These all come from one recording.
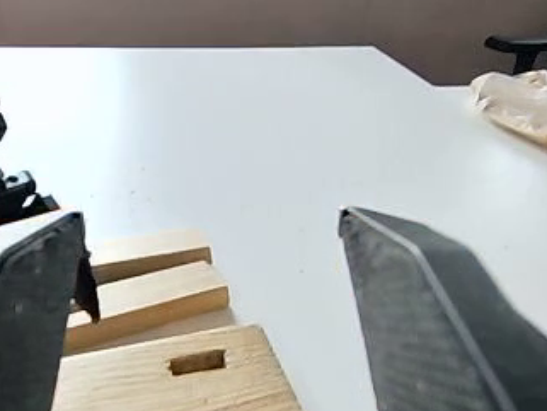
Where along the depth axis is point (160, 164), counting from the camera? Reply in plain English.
Looking through the camera, point (160, 164) is about 543 millimetres away.

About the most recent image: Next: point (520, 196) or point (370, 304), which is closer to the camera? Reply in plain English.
Of point (370, 304) and point (520, 196), the one nearer the lens is point (370, 304).

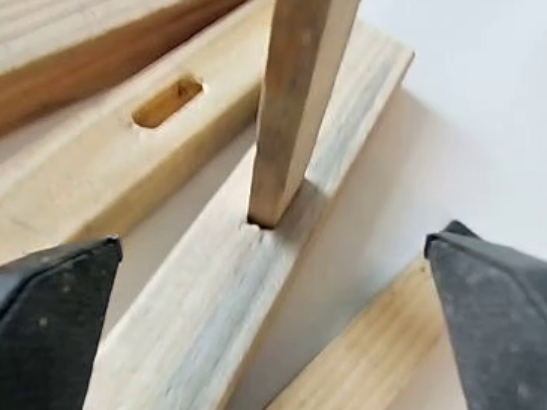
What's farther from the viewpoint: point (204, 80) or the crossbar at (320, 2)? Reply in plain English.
Between the crossbar at (320, 2) and point (204, 80), the one that lies farther from the camera is point (204, 80).

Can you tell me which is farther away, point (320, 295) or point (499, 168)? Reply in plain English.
When point (320, 295) and point (499, 168) are compared by camera distance, the farther is point (499, 168).

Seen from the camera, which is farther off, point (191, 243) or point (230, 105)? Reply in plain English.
Of the pair point (191, 243) and point (230, 105), the one farther out is point (230, 105).

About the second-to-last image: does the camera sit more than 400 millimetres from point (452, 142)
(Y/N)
Y

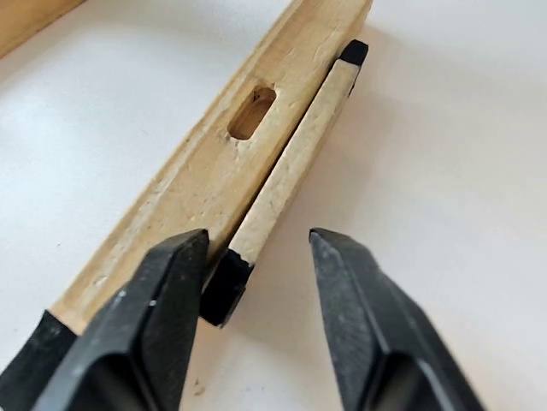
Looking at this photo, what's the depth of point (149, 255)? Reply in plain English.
The depth of point (149, 255) is 75 millimetres.

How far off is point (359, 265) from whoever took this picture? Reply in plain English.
Point (359, 265) appears at a camera distance of 68 millimetres.

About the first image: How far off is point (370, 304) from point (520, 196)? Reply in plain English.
The segment joining point (520, 196) and point (370, 304) has a length of 540 millimetres.

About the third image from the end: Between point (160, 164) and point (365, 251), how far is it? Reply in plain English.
Between point (365, 251) and point (160, 164), the distance is 470 millimetres.

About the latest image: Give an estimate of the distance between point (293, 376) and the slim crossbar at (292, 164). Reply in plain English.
The direct distance between point (293, 376) and the slim crossbar at (292, 164) works out to 80 millimetres.

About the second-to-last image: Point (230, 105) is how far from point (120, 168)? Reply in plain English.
The actual distance between point (120, 168) and point (230, 105) is close to 45 millimetres.

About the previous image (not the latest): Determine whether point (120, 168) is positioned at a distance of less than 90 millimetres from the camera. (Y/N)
N

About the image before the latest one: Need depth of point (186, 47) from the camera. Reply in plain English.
Point (186, 47) appears at a camera distance of 173 millimetres.

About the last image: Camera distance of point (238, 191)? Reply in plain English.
The distance between the lens and point (238, 191) is 102 millimetres.

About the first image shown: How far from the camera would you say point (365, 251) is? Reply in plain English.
The depth at point (365, 251) is 97 millimetres.

